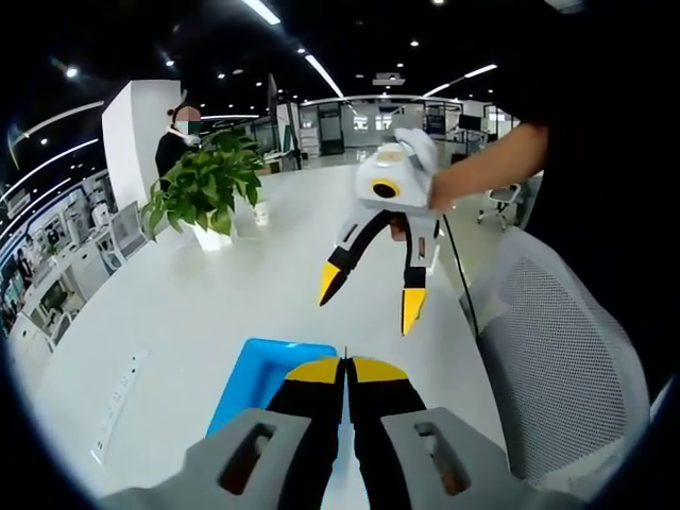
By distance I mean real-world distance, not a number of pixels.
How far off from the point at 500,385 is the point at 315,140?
6380 millimetres

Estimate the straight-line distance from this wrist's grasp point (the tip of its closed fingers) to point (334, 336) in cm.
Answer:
22.0

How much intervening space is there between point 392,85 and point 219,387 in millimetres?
6508

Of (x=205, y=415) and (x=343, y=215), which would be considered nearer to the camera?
(x=205, y=415)

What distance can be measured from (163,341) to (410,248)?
465 mm

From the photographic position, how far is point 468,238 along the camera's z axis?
2045 mm

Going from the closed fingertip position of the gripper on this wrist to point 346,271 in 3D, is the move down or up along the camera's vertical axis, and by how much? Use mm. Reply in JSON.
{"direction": "up", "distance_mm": 41}

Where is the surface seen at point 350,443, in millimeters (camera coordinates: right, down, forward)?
(7, 208, 183)

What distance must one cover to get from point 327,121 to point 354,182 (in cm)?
529.9

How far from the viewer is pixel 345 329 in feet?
1.10

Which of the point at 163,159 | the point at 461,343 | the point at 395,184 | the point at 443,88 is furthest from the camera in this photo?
the point at 443,88

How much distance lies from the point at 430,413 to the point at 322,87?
6279mm

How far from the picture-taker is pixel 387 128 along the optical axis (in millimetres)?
5193

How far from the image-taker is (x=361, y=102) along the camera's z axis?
4.92 meters

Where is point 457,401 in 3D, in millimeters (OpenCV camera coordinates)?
(140, 179, 207)

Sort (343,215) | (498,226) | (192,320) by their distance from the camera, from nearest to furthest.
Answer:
(192,320) < (343,215) < (498,226)

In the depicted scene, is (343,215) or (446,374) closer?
(446,374)

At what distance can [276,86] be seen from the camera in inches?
55.01

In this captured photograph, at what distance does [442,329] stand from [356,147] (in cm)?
607.0

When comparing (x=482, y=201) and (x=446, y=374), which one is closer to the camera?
(x=446, y=374)

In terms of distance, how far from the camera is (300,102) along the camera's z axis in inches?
196.71

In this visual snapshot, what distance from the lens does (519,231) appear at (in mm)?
260

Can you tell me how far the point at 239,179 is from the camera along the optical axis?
0.51 metres

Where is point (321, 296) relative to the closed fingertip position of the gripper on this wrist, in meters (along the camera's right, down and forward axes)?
(-0.029, -0.012, 0.133)

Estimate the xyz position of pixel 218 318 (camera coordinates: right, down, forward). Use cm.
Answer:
(-23.9, 11.9, 36.8)

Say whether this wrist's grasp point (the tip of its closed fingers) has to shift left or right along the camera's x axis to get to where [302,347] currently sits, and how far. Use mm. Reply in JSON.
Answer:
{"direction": "left", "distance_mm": 54}

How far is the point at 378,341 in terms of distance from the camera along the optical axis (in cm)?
30.9
